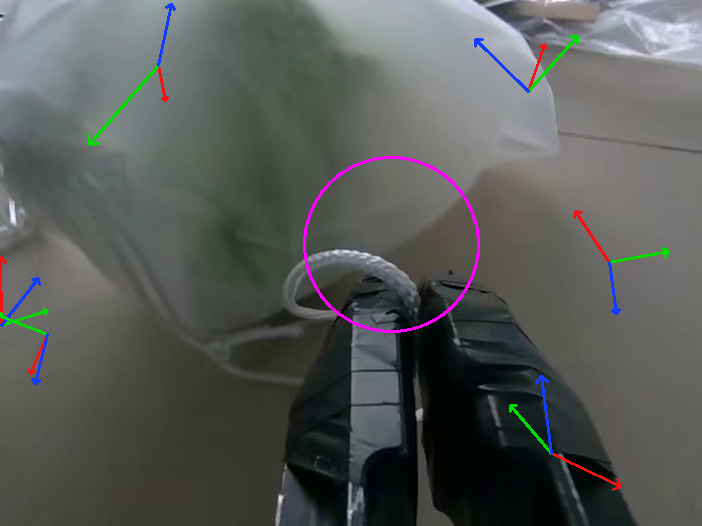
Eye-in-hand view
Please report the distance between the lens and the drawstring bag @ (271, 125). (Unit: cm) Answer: 15.0cm.
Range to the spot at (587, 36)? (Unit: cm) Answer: 27.4cm.
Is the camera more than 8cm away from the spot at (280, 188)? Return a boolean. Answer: True
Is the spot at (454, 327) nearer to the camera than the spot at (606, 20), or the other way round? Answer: The spot at (454, 327).
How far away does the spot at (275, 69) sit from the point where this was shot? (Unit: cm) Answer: 14.5cm.
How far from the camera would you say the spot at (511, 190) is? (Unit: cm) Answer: 22.5cm.
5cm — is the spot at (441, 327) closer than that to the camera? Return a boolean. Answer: False
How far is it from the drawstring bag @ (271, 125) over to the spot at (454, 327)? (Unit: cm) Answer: 9.9cm.
